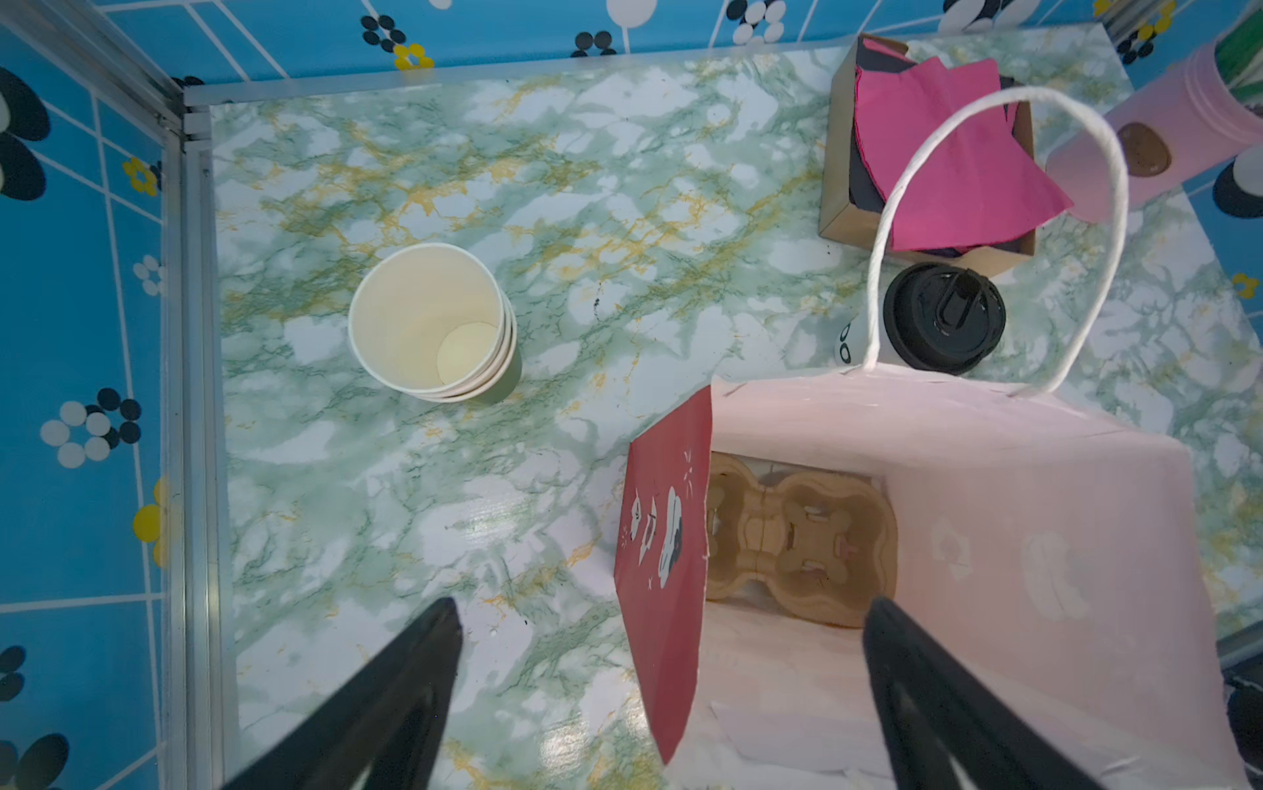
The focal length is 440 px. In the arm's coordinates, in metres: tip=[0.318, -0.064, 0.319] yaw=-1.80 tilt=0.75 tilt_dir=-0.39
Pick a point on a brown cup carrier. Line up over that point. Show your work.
Brown cup carrier: at (800, 540)
Where the gripper would land: (602, 528)
Offset right in the image ~ 0.166 m
Offset up in the image ~ -0.010 m
Image right, in the arm's axes = (cos(yaw), sin(yaw)) = (cos(-1.80), sin(-1.80)) = (-0.227, -0.974)
Image up, in the arm's axes = (-sin(yaw), cos(yaw)) = (0.974, -0.227)
Move = offset right * image right + offset up * image up = 0.166 * (-0.227, -0.974) + (-0.010) * (0.974, -0.227) = (-0.047, -0.159) m
New position = tip + move = (0.318, -0.064) + (-0.047, -0.159) = (0.271, -0.223) m
Length of the move = sqrt((-0.047)**2 + (-0.159)**2) = 0.166 m
Lined up before the move (within 0.02 m)? 0.166 >= 0.02, so no
